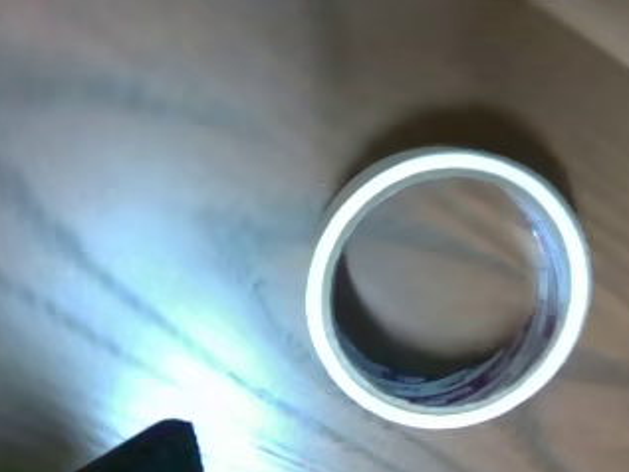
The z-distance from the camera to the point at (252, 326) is 9 inches.
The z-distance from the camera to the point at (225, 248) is 9 inches.
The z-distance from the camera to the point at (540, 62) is 8 inches.
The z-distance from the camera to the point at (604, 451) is 9 inches.
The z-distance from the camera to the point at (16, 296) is 9 inches.
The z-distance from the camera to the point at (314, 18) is 8 inches.
